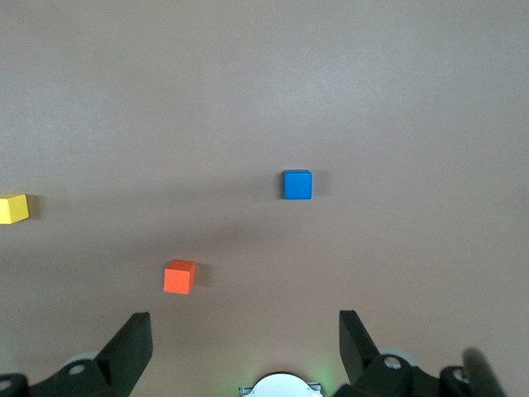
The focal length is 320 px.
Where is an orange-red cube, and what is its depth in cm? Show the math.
Location: (178, 279)
Opposite edges: (177, 293), (181, 260)
Apparent span = √((181 - 177)² + (293 - 260)²) = 33 px
Actual span ≈ 6.6 cm
Depth = focal length · actual span / apparent span = 320 · 6.6 / 33 = 64.0 cm
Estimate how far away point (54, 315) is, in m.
0.706
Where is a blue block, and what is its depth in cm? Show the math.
Location: (298, 179)
Opposite edges: (297, 169), (297, 198)
Apparent span = 198 - 169 = 29 px
Actual span ≈ 5.3 cm
Depth = focal length · actual span / apparent span = 320 · 5.3 / 29 = 58.5 cm
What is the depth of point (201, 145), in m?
0.621
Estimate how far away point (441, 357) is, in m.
0.706
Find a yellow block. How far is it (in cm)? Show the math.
Location: (13, 204)
Opposite edges: (14, 194), (14, 222)
Apparent span = 222 - 194 = 28 px
Actual span ≈ 5.3 cm
Depth = focal length · actual span / apparent span = 320 · 5.3 / 28 = 60.6 cm
